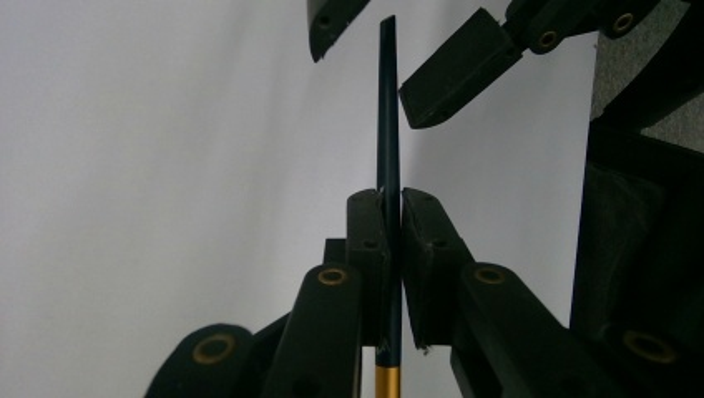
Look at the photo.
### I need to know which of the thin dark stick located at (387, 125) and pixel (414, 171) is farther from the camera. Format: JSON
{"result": "pixel (414, 171)"}

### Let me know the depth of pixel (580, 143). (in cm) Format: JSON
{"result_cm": 21.7}

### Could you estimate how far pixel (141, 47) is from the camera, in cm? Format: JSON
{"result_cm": 22.6}

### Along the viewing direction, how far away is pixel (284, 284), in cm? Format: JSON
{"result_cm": 20.0}

